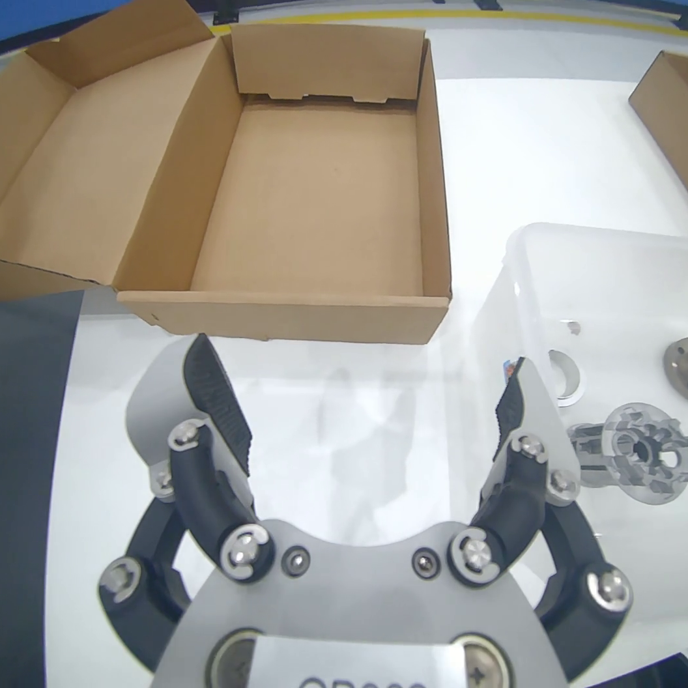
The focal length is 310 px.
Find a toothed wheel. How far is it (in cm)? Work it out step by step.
Position in the image: (640, 453)
Edge pixels: (620, 407), (651, 504)
Size in the image = √((651 − 620)² + (504 − 407)²) = 102 px
Actual size ≈ 5.7 cm
Depth = focal length × actual size ÷ size in the image = 310 × 5.7 ÷ 102 = 17.3 cm
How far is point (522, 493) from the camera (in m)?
0.072
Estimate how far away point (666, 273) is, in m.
0.199
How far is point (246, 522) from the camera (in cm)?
7.0
